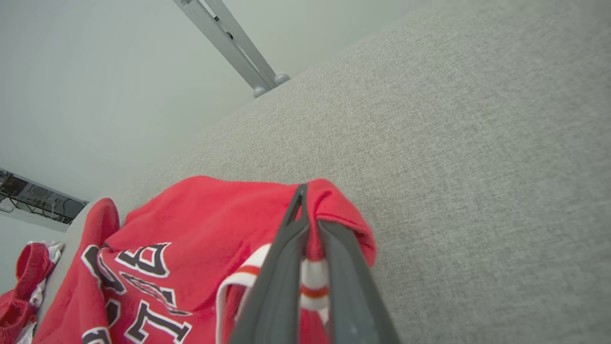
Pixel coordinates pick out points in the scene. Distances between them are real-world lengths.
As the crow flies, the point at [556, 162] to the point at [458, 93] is 7.3 cm.
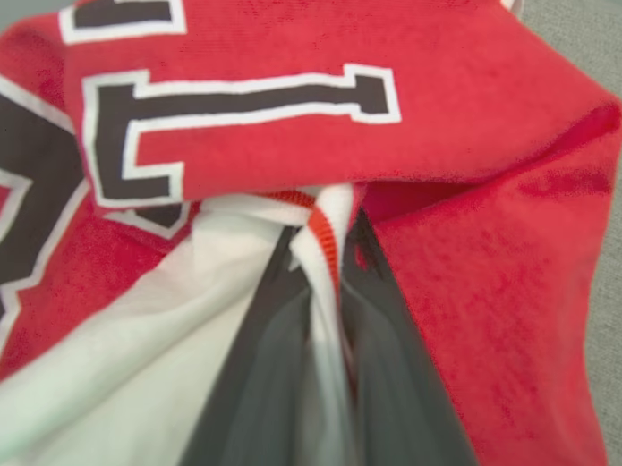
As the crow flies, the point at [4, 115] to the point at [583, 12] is 27.6 cm.
